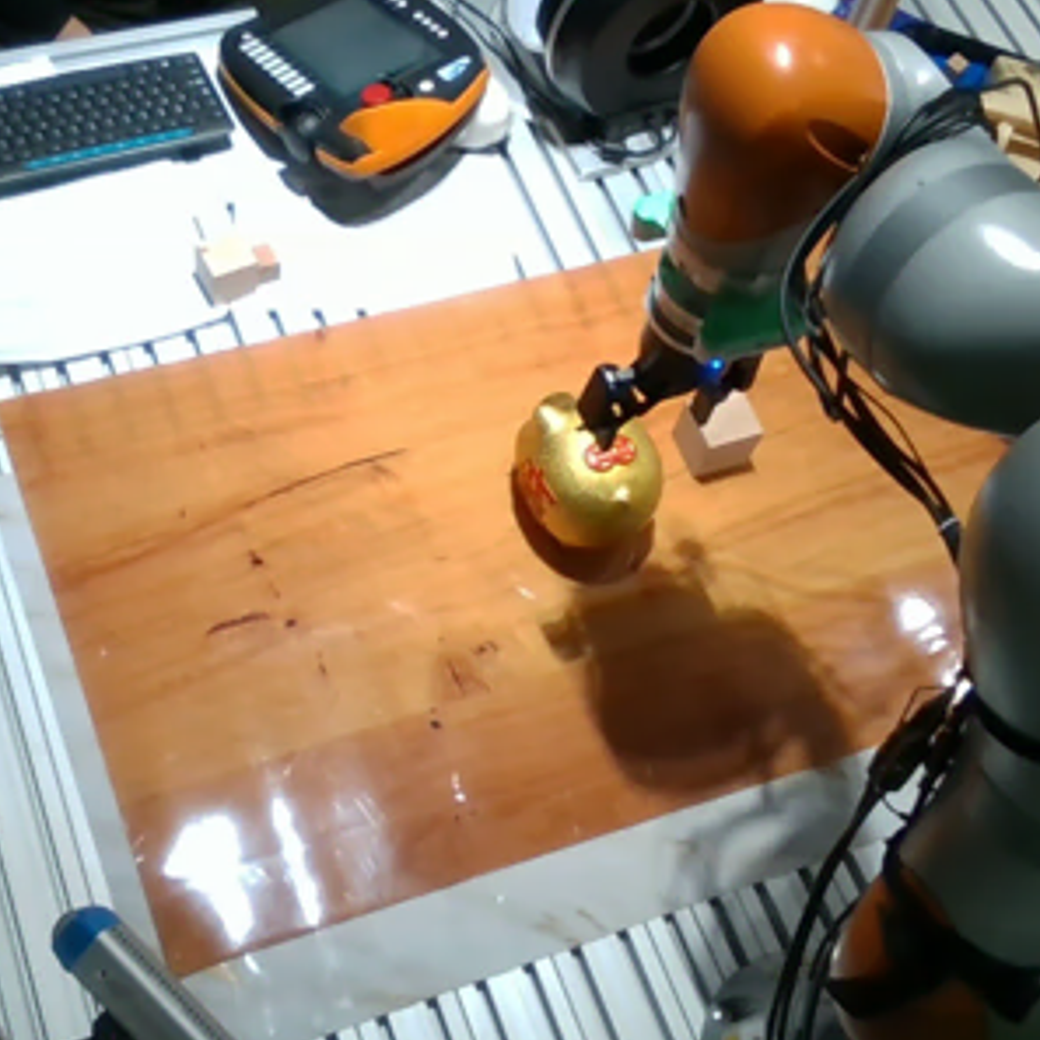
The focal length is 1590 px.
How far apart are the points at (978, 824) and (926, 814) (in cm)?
5.3
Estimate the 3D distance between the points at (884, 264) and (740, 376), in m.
0.45
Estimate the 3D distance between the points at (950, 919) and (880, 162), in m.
0.47
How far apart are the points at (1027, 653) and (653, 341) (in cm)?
53.0
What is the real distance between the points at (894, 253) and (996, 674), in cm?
23.6
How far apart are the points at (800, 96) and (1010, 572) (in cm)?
36.2
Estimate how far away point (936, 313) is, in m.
0.83
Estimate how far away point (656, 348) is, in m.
1.21
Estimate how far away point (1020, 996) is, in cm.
91.4
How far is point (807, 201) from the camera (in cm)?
99.9
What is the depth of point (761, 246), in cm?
105.0
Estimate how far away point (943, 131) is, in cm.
97.8
